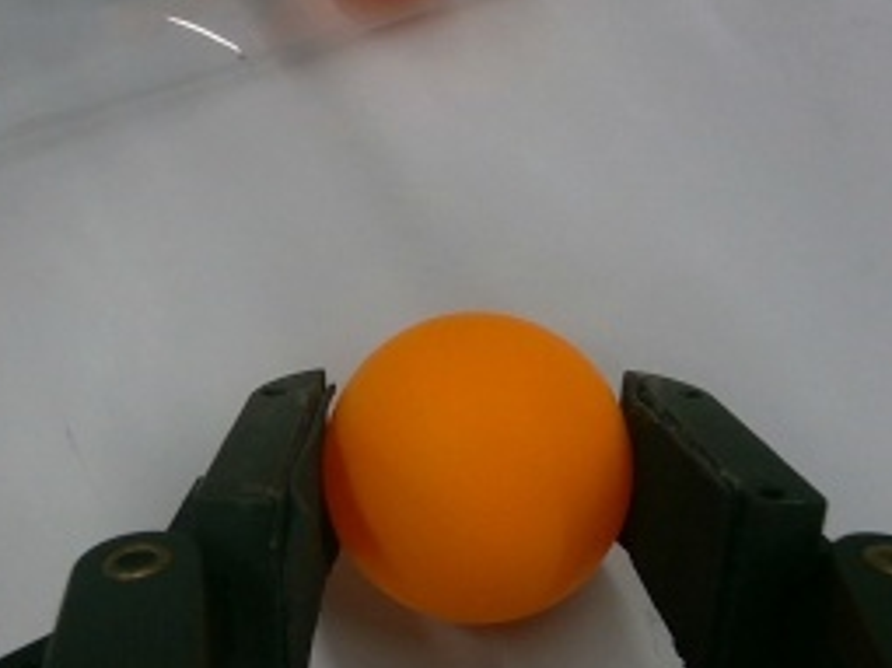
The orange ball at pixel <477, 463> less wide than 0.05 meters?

Yep

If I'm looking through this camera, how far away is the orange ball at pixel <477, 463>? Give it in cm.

7.2 centimeters

